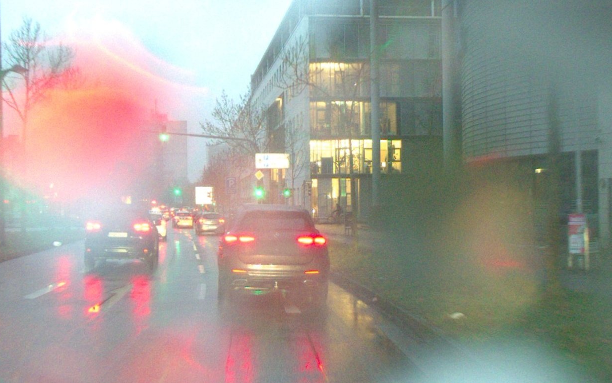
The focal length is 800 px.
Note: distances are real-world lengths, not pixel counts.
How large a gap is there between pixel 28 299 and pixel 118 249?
715 cm

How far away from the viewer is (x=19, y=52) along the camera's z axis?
34468mm

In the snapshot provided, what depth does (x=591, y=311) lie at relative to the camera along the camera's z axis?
10.8m

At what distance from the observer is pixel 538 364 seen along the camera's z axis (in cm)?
727

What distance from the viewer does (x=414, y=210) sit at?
1812 inches

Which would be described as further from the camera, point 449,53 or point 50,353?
point 449,53

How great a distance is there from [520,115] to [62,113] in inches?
1036

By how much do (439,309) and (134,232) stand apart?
11.4 meters

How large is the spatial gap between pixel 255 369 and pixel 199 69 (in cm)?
3554

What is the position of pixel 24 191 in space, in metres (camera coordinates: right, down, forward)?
(-12.37, -0.02, 34.81)

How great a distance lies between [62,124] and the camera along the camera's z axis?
47.9 meters

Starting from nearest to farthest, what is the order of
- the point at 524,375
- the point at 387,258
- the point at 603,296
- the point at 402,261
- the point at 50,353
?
the point at 524,375, the point at 50,353, the point at 603,296, the point at 402,261, the point at 387,258

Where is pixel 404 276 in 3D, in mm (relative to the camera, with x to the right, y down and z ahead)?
(1971, 1613, 16049)

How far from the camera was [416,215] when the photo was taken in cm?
4582

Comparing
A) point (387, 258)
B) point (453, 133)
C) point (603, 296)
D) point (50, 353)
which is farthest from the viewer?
point (453, 133)

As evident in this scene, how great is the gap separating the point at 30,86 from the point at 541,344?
31.2 metres

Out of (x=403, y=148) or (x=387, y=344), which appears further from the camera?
(x=403, y=148)

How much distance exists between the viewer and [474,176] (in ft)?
186

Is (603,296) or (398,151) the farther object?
(398,151)

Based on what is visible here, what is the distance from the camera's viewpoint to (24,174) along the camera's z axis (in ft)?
114

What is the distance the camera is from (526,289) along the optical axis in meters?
13.2

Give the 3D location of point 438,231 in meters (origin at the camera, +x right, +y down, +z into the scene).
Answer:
(7.13, 2.08, 43.32)

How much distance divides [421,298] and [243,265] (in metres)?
2.78
